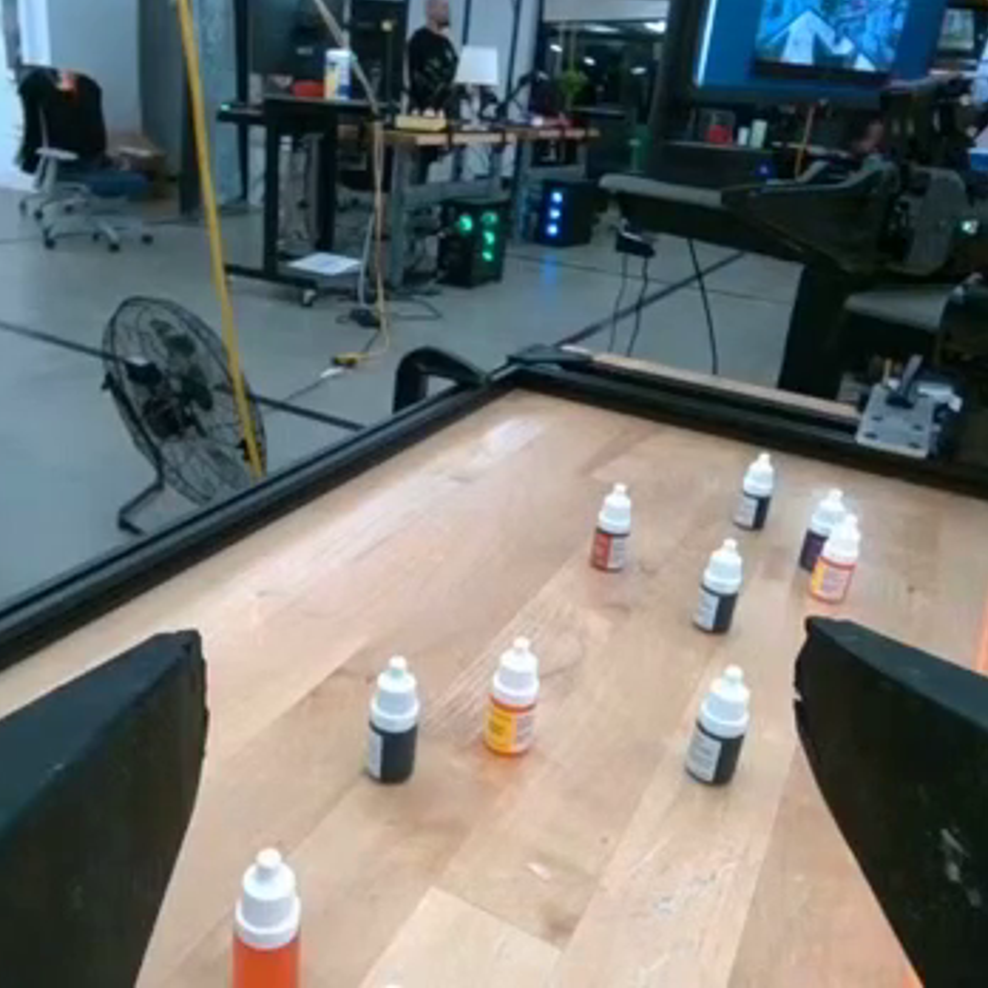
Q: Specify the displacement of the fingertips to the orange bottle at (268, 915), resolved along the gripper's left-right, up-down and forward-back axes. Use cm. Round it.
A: 5 centimetres left, 14 centimetres down and 10 centimetres forward
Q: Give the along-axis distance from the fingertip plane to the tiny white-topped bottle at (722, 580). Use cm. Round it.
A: 32 centimetres
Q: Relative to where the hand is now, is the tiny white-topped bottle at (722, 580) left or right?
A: Right
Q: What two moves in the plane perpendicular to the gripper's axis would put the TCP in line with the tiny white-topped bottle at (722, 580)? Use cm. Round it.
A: 14 centimetres right and 14 centimetres down
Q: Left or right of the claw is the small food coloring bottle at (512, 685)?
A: Right
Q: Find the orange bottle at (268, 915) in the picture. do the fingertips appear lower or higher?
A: Higher
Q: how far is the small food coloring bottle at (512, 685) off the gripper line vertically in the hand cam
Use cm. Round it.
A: 14 centimetres down
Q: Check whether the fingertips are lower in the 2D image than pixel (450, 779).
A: No
